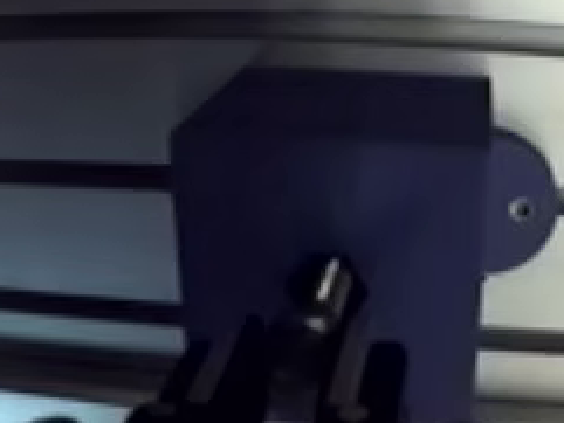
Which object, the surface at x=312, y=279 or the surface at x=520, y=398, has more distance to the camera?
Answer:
the surface at x=520, y=398
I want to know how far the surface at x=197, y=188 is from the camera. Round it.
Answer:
~0.21 m
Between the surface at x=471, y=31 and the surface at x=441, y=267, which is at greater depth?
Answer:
the surface at x=471, y=31
